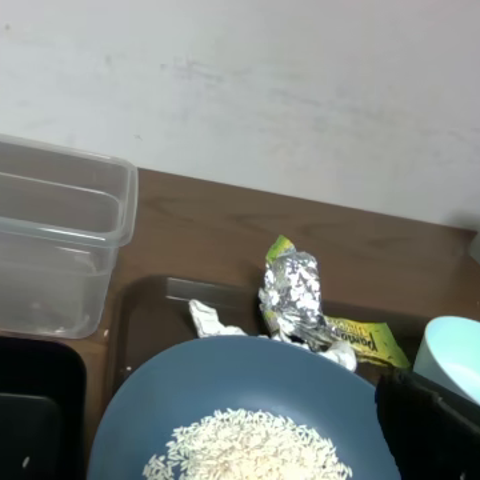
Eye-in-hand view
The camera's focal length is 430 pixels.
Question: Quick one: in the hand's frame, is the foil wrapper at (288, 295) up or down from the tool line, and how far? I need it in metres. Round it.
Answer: In the gripper frame, the vertical correction needed to align with the foil wrapper at (288, 295) is 0.13 metres down.

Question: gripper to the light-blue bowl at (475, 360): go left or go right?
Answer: From what I can see, right.

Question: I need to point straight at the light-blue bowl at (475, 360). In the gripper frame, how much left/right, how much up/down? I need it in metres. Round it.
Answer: Move the gripper 0.26 metres to the right and 0.18 metres down.

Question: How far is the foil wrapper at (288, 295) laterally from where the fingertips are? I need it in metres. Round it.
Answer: Estimate: 0.10 metres to the right.

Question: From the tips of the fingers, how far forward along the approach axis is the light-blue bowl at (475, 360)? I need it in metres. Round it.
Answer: Estimated 0.21 metres.

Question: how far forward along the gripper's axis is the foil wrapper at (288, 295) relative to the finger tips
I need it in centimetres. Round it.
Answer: Looks like 24 centimetres.

